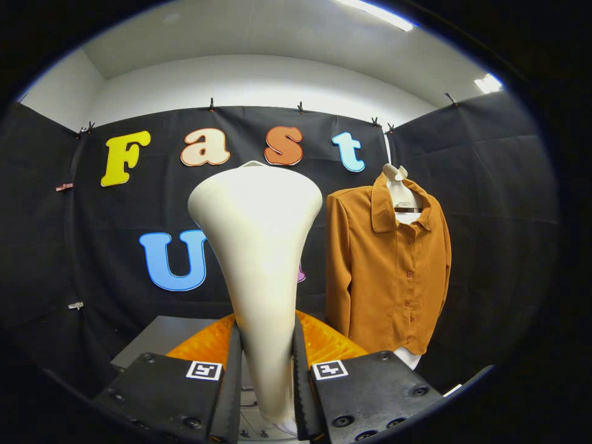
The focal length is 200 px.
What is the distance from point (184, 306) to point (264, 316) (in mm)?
904

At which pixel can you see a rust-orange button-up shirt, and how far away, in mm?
(387, 271), 445 mm

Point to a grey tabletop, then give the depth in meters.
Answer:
(159, 339), 0.349 meters

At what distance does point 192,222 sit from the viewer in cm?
80.5

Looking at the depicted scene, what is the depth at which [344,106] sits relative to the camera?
120.5cm

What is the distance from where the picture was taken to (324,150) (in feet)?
3.578

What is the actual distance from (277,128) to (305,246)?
73.6 cm

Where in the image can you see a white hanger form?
(401, 191)

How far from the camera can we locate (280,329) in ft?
0.335

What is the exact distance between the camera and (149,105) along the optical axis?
73.6 centimetres

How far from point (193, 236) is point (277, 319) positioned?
0.824m

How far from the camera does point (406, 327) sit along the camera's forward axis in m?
0.430

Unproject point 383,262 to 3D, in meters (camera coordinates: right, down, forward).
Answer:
(0.213, 0.107, 0.445)

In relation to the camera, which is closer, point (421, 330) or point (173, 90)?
point (421, 330)

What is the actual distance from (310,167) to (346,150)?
0.306m

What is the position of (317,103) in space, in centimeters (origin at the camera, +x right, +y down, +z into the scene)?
(17.6, -89.8, 112.4)

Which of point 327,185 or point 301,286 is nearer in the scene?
point 301,286

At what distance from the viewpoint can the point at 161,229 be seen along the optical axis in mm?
750

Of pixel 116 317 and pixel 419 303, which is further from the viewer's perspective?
pixel 116 317

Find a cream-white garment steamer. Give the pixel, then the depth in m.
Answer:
(259, 259), 0.107 m

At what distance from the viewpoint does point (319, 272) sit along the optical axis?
0.977 meters
